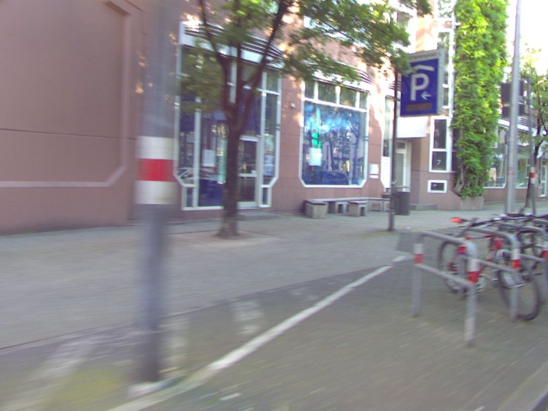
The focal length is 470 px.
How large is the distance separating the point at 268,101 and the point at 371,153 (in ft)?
18.5

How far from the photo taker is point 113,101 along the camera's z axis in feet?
36.0

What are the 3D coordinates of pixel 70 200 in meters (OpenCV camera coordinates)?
(-4.54, -0.09, 10.33)

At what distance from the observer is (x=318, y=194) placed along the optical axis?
16.6 metres

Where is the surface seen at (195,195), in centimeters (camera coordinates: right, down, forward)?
(-213, -27, 1284)

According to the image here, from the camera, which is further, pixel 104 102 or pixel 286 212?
pixel 286 212

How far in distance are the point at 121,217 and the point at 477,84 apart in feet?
51.0

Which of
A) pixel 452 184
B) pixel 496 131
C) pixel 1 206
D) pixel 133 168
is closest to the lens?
pixel 1 206

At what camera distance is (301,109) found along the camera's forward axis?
51.3ft

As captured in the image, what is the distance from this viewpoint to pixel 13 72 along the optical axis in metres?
9.32

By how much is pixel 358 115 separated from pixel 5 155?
12864 millimetres

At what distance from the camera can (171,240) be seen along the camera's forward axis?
30.5 feet

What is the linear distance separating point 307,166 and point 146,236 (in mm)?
8022

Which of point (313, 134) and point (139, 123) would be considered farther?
point (313, 134)

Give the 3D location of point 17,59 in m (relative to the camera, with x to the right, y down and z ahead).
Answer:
(-5.33, -2.91, 9.36)

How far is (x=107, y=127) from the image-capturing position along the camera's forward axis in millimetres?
10936

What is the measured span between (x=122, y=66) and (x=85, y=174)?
2686 mm

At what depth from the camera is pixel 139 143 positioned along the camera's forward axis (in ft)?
37.6

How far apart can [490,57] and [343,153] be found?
7908mm

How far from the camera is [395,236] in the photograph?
1111 centimetres

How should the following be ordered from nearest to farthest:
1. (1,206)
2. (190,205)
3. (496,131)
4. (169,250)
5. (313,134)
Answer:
1. (169,250)
2. (1,206)
3. (190,205)
4. (313,134)
5. (496,131)

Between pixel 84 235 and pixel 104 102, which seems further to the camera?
pixel 104 102

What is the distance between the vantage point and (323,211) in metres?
15.0
